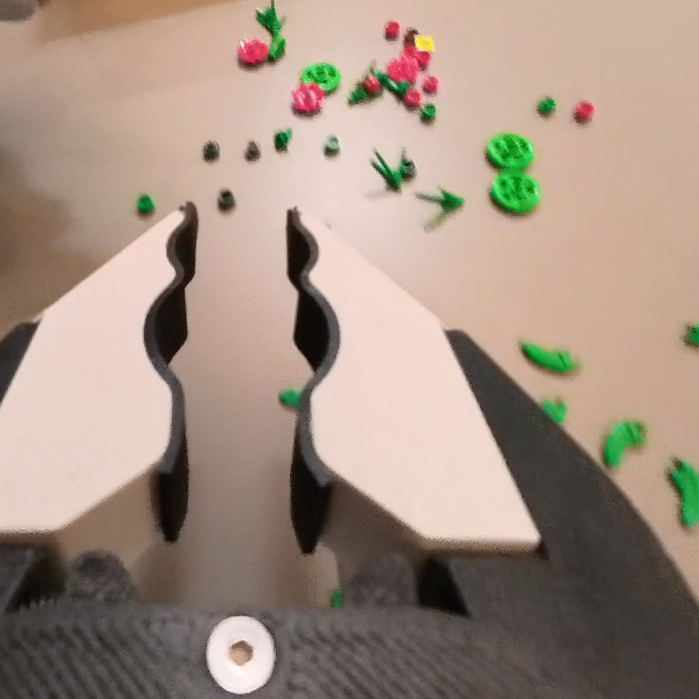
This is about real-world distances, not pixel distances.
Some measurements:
The segment joining the spot at pixel (x=160, y=379) and the spot at pixel (x=407, y=232) has a length of 16.5 cm.
The spot at pixel (x=513, y=59) lies at a distance from the spot at pixel (x=154, y=316) of about 24.4 cm.
From the viewpoint of this photo, the spot at pixel (x=154, y=316) is 9.1 cm away.
Seen from the camera, the spot at pixel (x=98, y=339) lies at a depth of 8.5 cm.
Looking through the camera, the spot at pixel (x=686, y=269) is about 23.3 cm away.
The distance from the camera to the spot at pixel (x=525, y=76) exceeds that to the spot at pixel (x=160, y=379) by 18.2 cm.
The spot at pixel (x=525, y=76) and the spot at pixel (x=98, y=339) sit about 24.8 cm from each other.
For the spot at pixel (x=513, y=59) versus the spot at pixel (x=407, y=232), the deeper object is the spot at pixel (x=513, y=59).
